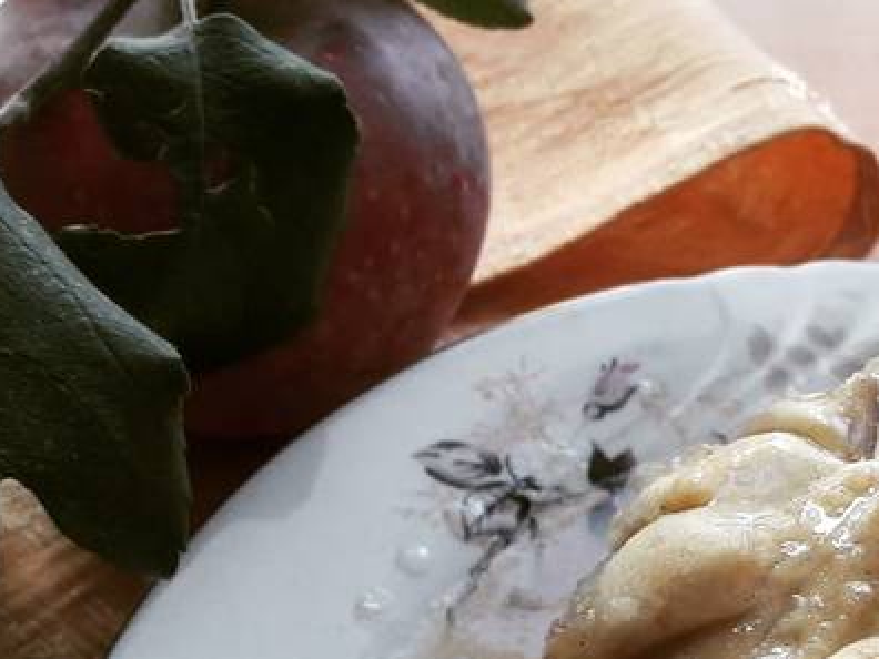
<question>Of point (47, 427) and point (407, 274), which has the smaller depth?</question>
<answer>Point (47, 427).</answer>
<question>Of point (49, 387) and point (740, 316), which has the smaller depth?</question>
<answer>Point (49, 387).</answer>
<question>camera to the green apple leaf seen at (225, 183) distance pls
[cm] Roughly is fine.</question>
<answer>About 38 cm.</answer>
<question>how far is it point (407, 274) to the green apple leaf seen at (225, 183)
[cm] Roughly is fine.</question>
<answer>About 4 cm.</answer>
